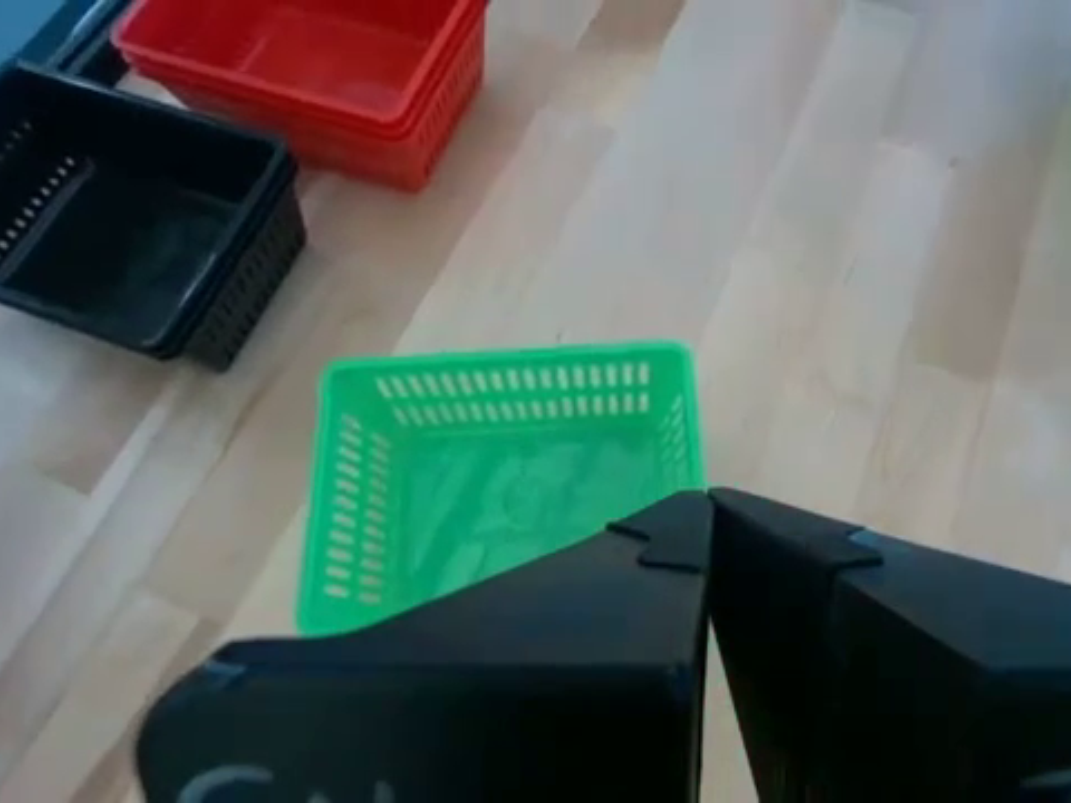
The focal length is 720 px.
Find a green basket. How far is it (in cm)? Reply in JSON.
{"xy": [489, 449], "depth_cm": 32.0}
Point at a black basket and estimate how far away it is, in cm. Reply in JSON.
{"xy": [108, 213], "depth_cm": 35.7}
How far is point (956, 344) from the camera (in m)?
0.337
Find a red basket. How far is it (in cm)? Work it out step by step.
Position in the image: (351, 74)
Opposite edges: (177, 94), (474, 94)
Span in the image = 474 - 177 = 297 px
True span: about 14.3 cm
Distance = focal length * true span / span in the image = 720 * 14.3 / 297 = 34.7 cm
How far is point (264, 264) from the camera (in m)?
0.326
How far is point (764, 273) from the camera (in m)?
0.350
